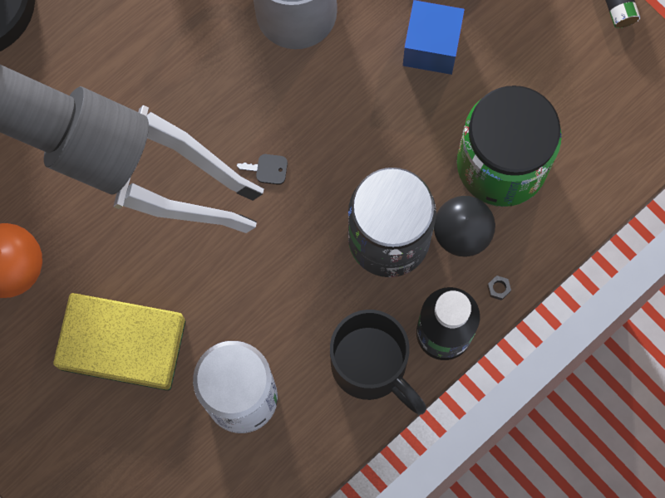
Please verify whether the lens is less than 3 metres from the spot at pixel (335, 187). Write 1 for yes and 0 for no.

1

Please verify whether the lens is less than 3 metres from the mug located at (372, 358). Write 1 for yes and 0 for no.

1

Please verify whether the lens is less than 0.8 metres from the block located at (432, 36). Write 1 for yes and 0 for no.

0

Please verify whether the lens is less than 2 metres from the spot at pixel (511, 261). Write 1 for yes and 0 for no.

1

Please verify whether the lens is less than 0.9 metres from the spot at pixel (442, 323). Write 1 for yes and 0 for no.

0

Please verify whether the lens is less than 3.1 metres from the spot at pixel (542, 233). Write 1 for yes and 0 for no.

1

